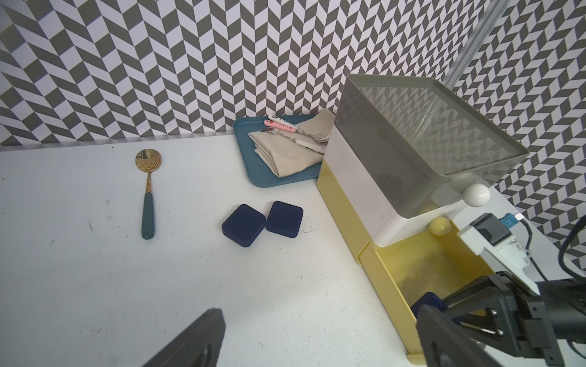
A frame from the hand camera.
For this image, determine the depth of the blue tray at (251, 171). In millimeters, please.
The blue tray at (251, 171) sits about 438 mm away.
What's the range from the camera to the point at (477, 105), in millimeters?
It's 687 mm away.
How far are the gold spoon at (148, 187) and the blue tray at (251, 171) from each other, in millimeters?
That's roughly 184 mm.
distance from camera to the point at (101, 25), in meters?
Approximately 0.312 m.
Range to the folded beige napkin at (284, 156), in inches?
That's 17.7 in.
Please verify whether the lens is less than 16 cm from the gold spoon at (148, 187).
Nope.
